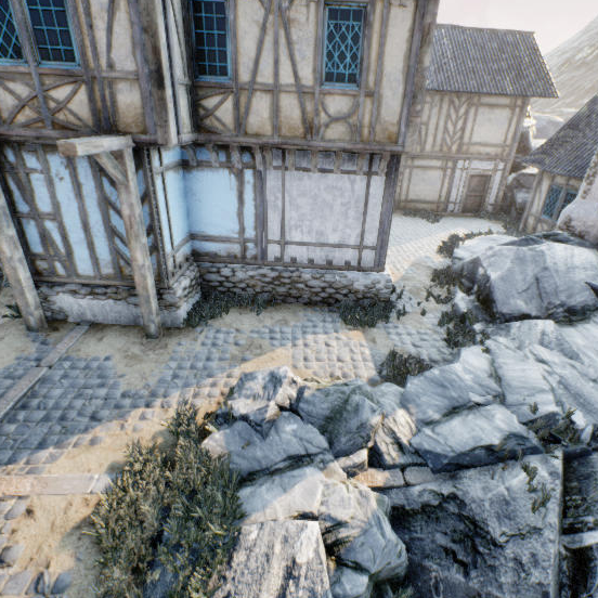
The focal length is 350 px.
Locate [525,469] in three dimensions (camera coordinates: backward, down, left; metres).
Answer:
(-4.81, 2.37, -3.17)

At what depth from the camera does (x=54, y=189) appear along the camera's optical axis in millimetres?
6909

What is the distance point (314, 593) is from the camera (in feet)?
12.2

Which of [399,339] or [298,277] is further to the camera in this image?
[298,277]

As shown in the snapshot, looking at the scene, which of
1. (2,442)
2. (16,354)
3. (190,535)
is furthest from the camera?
(16,354)

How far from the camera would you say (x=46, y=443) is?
5.51 metres

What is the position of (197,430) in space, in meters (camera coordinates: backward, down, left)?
(-5.74, 2.08, 1.60)

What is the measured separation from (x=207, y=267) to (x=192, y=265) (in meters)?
0.37

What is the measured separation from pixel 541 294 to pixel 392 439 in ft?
20.8

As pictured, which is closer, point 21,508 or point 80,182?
point 21,508

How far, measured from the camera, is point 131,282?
774 centimetres

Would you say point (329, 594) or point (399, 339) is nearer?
point (329, 594)

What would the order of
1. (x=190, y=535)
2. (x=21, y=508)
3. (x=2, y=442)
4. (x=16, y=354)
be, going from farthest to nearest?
(x=16, y=354) > (x=2, y=442) > (x=21, y=508) > (x=190, y=535)

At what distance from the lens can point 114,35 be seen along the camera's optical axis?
5.41 metres

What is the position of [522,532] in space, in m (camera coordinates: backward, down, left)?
(-4.36, 2.90, -2.80)

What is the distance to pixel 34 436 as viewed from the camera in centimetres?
562

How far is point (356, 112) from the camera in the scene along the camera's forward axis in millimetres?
6648

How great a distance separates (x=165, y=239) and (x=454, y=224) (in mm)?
14126

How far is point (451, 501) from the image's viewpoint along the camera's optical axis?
4.67m

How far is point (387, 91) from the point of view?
643 cm

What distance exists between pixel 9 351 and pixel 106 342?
5.81ft

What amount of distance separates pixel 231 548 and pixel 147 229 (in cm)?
569

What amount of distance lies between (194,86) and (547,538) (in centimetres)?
911
